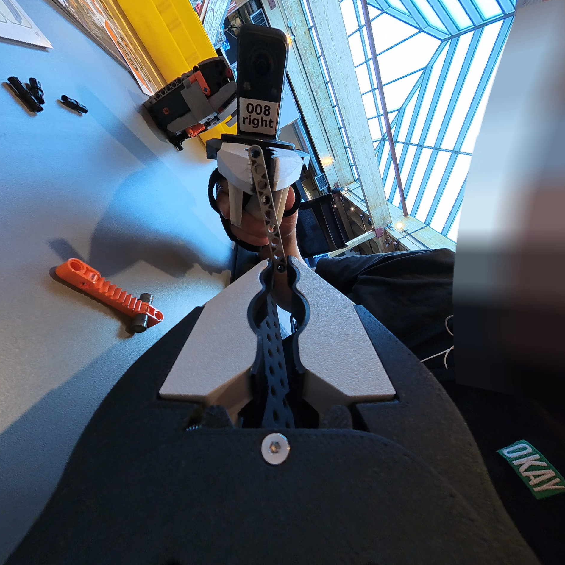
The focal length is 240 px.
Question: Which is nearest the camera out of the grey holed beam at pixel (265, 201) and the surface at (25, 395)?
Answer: The surface at (25, 395)

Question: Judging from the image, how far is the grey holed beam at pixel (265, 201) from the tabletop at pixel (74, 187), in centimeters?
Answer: About 10.6 cm

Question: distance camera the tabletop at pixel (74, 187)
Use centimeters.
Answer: About 13.2 cm

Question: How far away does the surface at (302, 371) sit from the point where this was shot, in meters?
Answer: About 0.071 m

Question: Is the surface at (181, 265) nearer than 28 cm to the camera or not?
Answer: Yes

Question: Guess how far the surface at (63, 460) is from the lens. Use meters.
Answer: About 0.079 m

